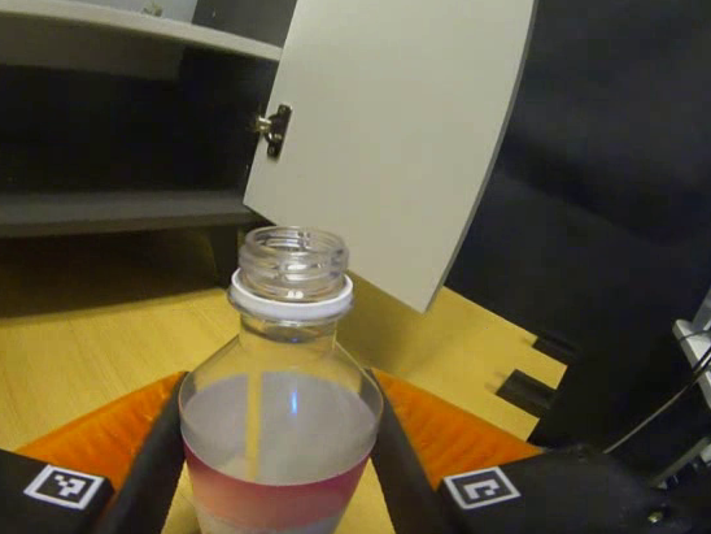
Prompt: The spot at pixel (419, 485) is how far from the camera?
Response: 8.8 centimeters

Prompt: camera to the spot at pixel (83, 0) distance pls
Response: 35.9 centimeters

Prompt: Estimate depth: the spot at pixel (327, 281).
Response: 10.1 centimeters

